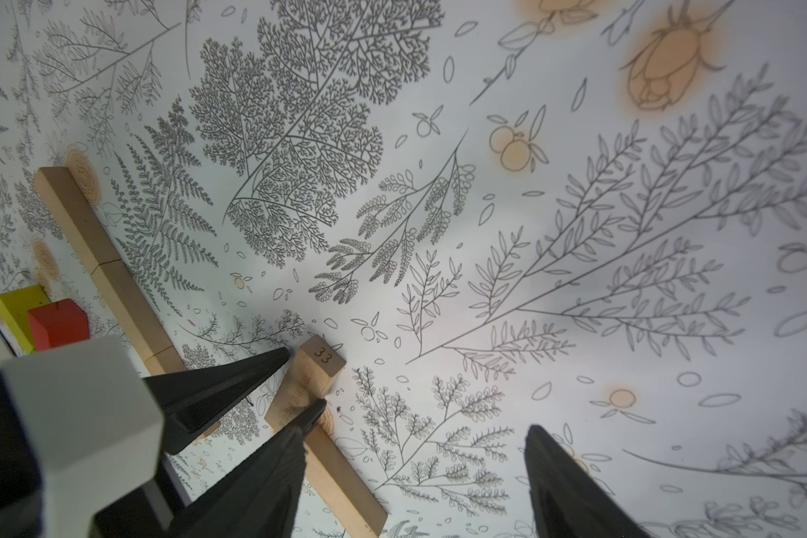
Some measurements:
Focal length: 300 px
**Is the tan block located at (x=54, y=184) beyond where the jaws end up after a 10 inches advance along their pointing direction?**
No

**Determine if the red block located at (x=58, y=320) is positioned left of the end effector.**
Yes

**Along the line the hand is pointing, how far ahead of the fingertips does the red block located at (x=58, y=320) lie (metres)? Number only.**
0.173

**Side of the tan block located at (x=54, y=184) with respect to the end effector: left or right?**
left

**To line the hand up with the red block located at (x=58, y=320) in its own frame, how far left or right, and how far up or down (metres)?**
left by 0.341 and down by 0.081

